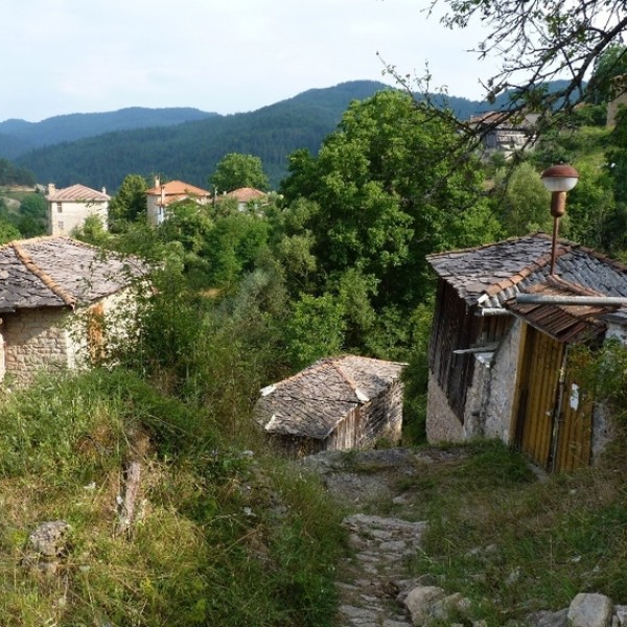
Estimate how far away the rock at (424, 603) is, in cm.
458.2
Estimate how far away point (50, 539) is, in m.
3.969
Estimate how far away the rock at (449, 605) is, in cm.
427.3
